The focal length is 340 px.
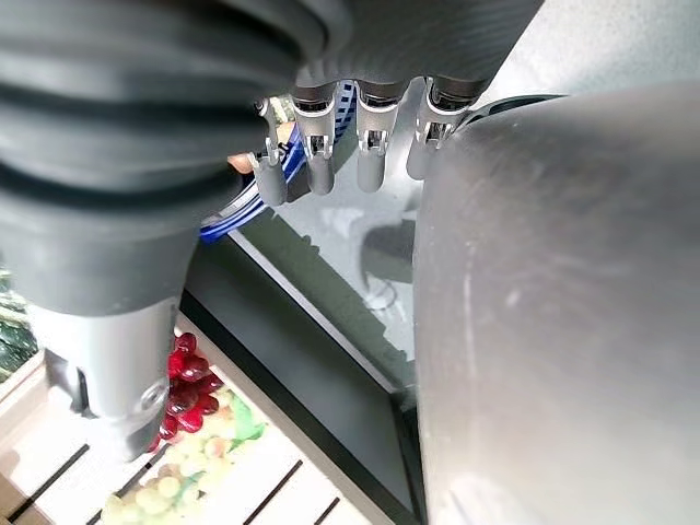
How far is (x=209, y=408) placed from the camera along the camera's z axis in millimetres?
393

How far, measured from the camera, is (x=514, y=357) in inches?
3.71

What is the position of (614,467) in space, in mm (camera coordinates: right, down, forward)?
(58, 39, 71)

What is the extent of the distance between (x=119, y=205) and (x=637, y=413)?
10.4 cm

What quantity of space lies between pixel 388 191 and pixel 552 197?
2.251 ft

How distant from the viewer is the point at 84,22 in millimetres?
39

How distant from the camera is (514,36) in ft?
0.271

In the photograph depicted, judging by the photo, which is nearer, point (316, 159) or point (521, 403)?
point (521, 403)

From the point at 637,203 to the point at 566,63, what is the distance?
2.291 feet

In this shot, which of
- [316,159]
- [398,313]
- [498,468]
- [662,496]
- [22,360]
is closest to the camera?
[662,496]

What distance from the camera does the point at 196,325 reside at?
0.429 m

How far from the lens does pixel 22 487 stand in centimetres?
44.9

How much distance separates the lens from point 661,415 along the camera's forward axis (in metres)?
0.068

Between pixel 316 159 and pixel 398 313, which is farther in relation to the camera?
pixel 398 313

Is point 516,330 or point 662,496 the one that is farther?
point 516,330

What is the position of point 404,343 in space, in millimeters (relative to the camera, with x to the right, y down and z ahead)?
(184, 167, 878)

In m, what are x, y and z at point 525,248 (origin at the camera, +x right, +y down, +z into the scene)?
(0.058, -0.009, 0.104)

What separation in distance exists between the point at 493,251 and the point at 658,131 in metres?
0.049

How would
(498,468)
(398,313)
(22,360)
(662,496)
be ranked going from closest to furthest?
(662,496), (498,468), (22,360), (398,313)

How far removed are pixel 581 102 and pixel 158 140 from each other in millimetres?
122

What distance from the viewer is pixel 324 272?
0.874 m

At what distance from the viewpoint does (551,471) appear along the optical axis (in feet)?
0.259

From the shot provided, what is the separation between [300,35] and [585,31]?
2.501 feet
